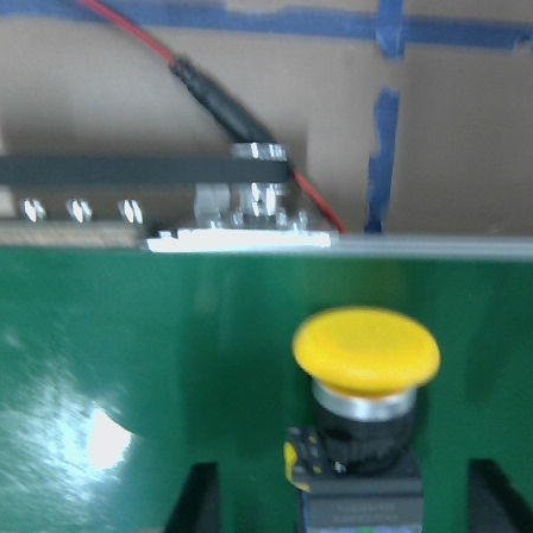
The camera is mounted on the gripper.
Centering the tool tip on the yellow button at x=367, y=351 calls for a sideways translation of 0.007 m right.
